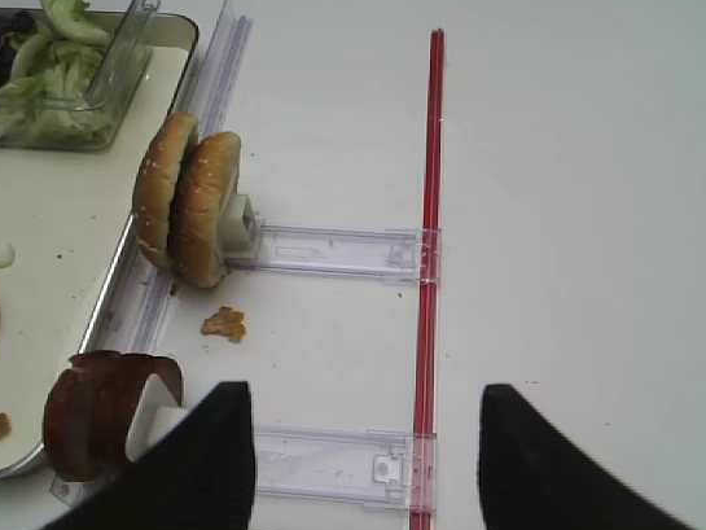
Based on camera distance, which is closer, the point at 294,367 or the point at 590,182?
the point at 294,367

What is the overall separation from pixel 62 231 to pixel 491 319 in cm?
24.2

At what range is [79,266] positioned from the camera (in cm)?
34.8

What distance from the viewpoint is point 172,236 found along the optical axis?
30.2 centimetres

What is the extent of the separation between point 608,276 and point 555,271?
0.029 m

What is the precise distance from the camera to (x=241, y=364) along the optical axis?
31.6 centimetres

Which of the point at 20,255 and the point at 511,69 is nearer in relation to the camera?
the point at 20,255

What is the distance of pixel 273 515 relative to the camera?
0.277 meters

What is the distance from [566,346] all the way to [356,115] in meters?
0.200

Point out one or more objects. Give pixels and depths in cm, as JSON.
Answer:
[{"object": "worktop", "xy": [596, 161], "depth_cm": 39.3}]

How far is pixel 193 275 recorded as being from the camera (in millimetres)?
316

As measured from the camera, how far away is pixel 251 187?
15.02 inches

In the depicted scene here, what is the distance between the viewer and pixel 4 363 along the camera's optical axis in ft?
1.034

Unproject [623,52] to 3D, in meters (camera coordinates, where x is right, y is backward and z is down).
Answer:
(0.195, -0.453, -0.153)

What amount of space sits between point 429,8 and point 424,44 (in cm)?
4.4

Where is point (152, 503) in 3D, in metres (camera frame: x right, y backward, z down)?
(-0.025, -0.080, 0.029)

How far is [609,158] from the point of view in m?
0.395

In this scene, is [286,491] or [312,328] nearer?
[286,491]
